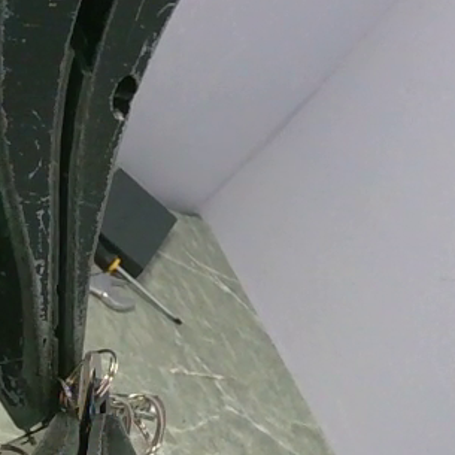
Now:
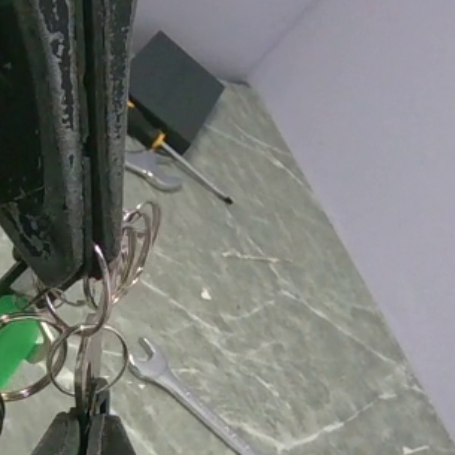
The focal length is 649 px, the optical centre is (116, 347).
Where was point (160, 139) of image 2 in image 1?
[116, 263]
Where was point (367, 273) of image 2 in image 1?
[307, 392]
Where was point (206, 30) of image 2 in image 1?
[162, 169]
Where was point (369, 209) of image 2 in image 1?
[307, 333]
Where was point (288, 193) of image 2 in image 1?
[234, 315]
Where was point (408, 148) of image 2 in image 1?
[340, 280]
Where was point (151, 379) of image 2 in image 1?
out of view
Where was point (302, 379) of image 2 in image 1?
out of view
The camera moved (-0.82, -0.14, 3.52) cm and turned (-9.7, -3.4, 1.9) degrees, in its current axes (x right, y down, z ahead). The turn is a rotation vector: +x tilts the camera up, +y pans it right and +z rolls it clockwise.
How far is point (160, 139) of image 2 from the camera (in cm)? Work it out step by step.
In image 1: (116, 263)
Lens distortion: small
With the camera's turn undone = (116, 263) rotated by (9.7, 3.4, -1.9) degrees = (151, 147)
Parallax in x = 151 - 160 = -9 px, too small to triangulate
Depth by eye: about 63.5 cm
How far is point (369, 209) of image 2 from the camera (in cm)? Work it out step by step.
In image 1: (307, 333)
Lens distortion: small
With the camera's turn undone = (307, 333) rotated by (9.7, 3.4, -1.9) degrees = (351, 213)
Parallax in x = 351 - 369 = -18 px
Pixels from centre = 351 - 116 = 235 px
Depth = (focal length * move right - pixels from centre * move ahead) / parallax = (649 * (-0.82) - 235 * 3.52) / (-18) = (-532.18 - 827.2) / (-18) = -1359.38 / (-18) = 75.5 cm
